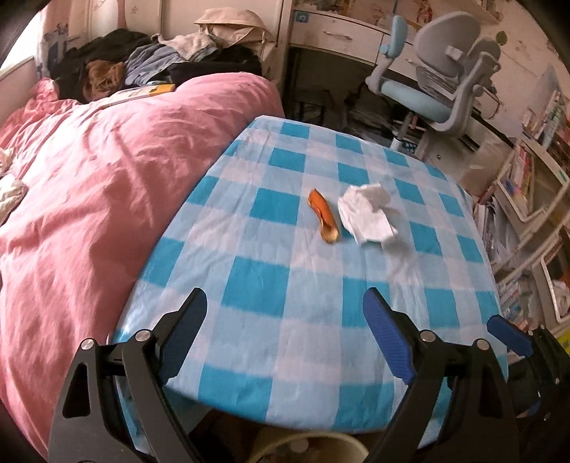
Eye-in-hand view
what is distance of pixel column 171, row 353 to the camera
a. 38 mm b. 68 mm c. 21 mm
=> b.
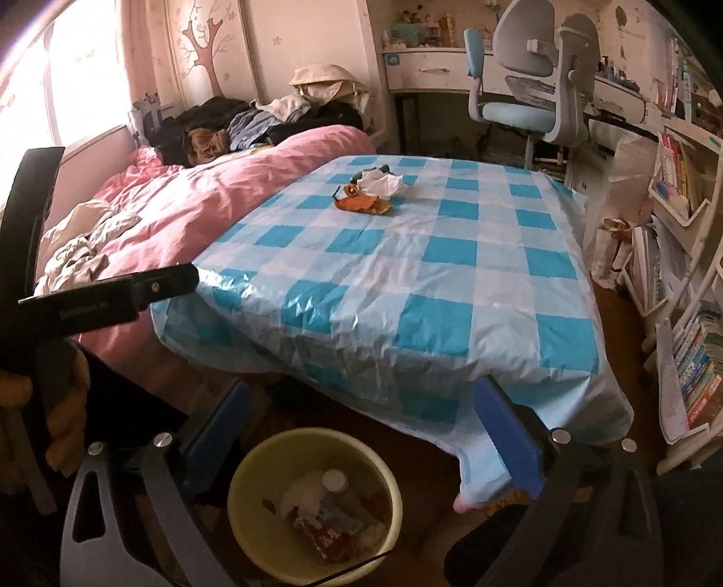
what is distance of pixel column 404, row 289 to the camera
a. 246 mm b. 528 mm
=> a.
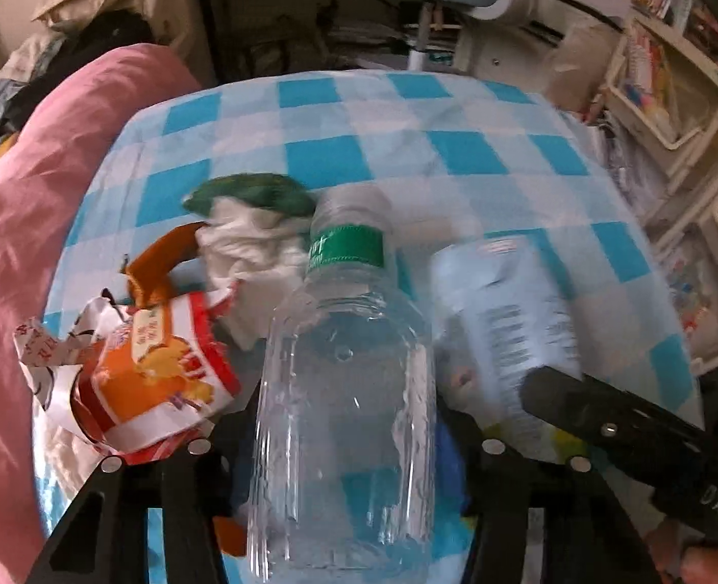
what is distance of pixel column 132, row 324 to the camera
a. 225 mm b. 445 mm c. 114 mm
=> c.
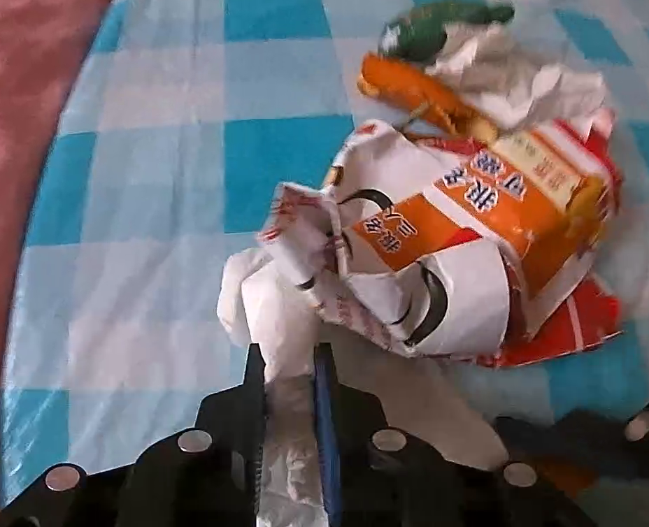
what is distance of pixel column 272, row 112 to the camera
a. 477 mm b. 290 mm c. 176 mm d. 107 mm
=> c.
